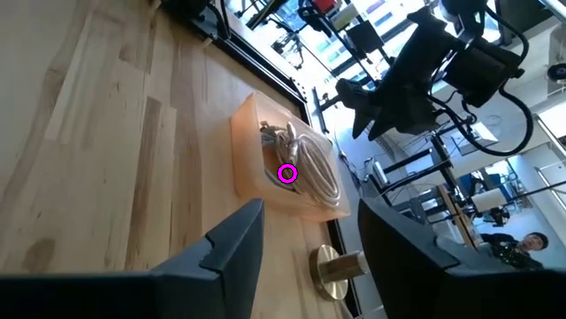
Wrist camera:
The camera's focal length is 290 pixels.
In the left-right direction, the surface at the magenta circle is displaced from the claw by 1.4 centimeters to the left.
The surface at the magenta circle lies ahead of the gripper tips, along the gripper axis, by 35.7 centimeters.
